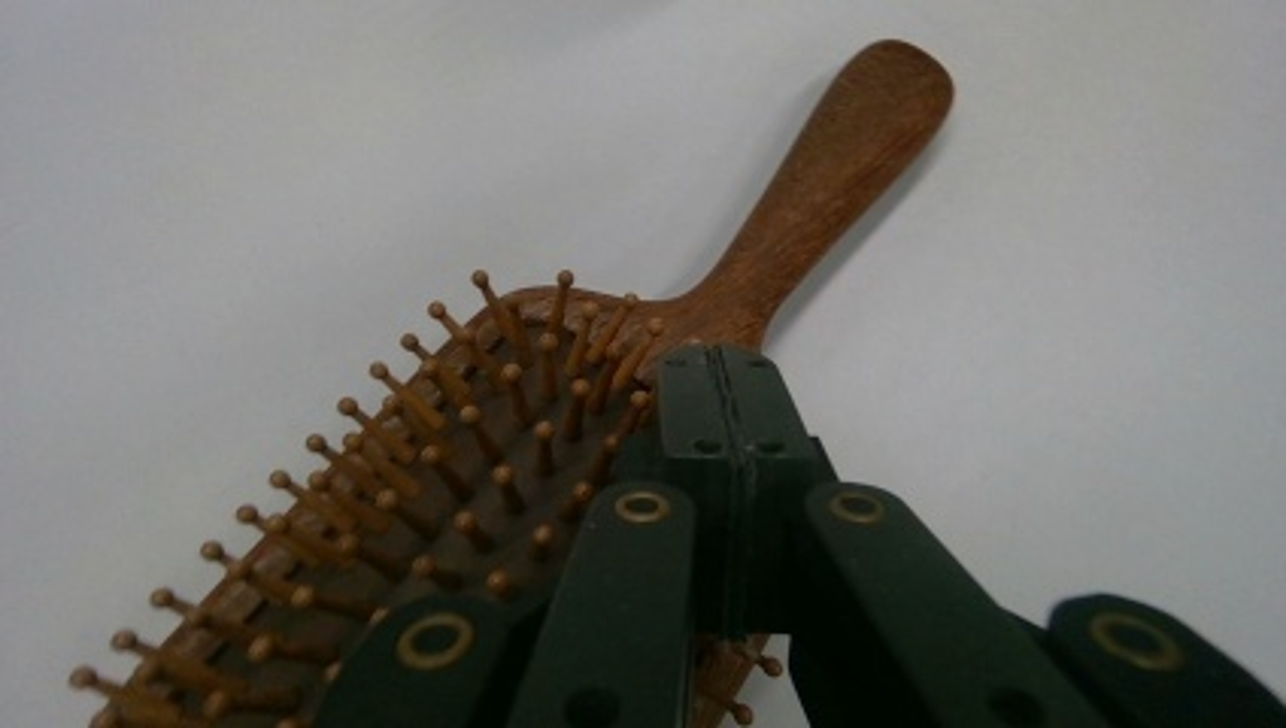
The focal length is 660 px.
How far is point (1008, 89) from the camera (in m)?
0.192
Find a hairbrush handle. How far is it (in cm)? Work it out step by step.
Position in the image: (878, 116)
Opposite edges: (779, 168), (848, 223)
Size in the image = sqrt((848 - 779)^2 + (223 - 168)^2) = 88 px
True size ≈ 2.2 cm
Distance from the camera = focal length * true size / size in the image = 660 * 2.2 / 88 = 16.5 cm
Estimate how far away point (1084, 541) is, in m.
0.135
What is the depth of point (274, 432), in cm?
14.7
